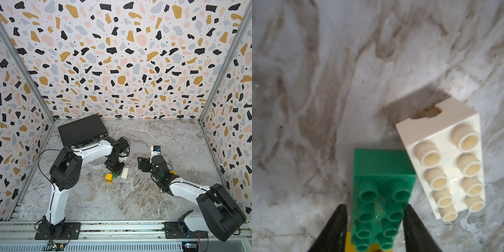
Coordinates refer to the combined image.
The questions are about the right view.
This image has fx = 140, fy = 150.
Judging from the image, how far is the white brick located at (448,166) from point (416,233), in millimetres?
33

Judging from the image, how far is the green brick located at (379,174) from point (373,101), in millimetres?
34

Judging from the image, how far is point (371,214) from point (496,85), in millimetres?
91

